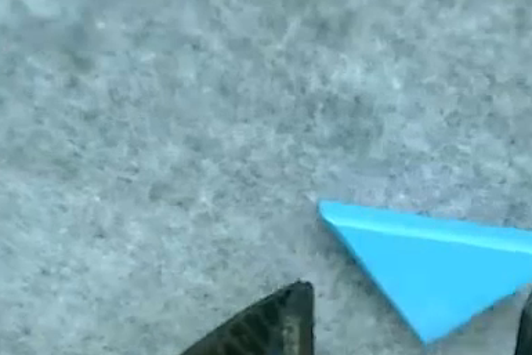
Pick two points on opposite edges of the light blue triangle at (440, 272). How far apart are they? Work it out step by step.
Real size: about 2.4 cm
Edges: (430, 342), (448, 220)
Apparent size = sqrt((448 - 430)^2 + (342 - 220)^2) = 123 px
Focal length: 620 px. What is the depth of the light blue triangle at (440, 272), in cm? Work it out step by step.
Depth = focal length * real size / apparent size = 620 * 2.4 / 123 = 12.1 cm
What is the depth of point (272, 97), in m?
0.11
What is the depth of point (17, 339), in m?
0.13
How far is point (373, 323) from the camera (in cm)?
12.7
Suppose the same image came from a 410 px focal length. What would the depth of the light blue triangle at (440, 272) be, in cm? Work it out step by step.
Depth = focal length * real size / apparent size = 410 * 2.4 / 123 = 8.0 cm
